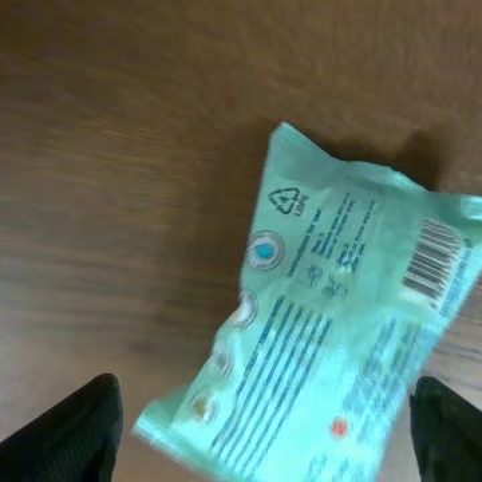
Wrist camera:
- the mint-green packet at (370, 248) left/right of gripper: right
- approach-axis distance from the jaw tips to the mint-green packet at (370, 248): 4 centimeters
